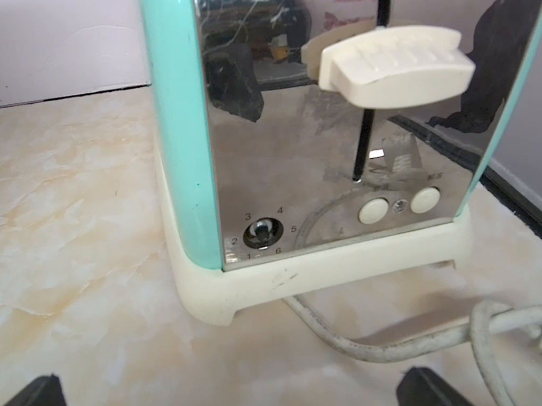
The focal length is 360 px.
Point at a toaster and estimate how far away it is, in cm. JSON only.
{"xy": [344, 7], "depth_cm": 13.0}
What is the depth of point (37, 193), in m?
0.298
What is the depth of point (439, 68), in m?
0.117
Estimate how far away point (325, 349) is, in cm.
19.8
